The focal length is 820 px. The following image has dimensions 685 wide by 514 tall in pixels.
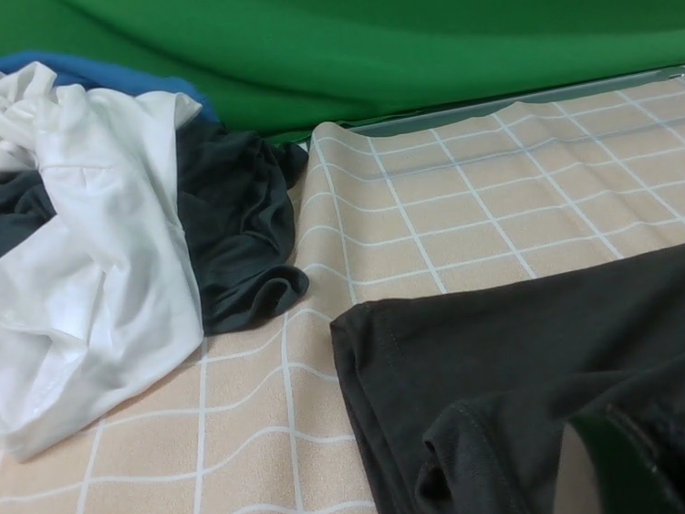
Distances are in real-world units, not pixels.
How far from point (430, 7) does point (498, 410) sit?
1.205 ft

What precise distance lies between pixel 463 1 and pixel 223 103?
19.5 centimetres

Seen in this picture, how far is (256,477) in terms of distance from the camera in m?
0.340

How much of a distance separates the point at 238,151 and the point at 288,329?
14.7 centimetres

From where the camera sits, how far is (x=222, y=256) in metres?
0.470

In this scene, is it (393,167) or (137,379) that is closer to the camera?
(137,379)

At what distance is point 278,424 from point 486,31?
1.273 ft

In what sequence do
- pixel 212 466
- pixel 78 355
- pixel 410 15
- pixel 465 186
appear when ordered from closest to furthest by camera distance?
pixel 212 466 < pixel 78 355 < pixel 465 186 < pixel 410 15

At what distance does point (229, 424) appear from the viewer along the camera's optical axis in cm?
36.9

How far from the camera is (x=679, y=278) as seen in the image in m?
0.408

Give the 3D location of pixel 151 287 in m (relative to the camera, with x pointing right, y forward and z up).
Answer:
(-0.098, 0.421, -0.016)

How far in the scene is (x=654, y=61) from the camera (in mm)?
659

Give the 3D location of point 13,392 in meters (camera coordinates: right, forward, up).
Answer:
(-0.154, 0.380, -0.063)

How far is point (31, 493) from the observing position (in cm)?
34.8

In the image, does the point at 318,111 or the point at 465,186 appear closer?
the point at 465,186

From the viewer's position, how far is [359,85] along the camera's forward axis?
0.623m

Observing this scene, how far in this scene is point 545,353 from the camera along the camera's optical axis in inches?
14.79

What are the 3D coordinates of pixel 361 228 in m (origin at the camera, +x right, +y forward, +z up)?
(0.012, 0.504, 0.017)

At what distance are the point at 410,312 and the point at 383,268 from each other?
0.180 feet

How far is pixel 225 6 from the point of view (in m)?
0.598

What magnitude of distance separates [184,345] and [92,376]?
0.159 feet

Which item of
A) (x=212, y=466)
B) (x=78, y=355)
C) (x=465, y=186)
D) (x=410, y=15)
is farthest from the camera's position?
(x=410, y=15)
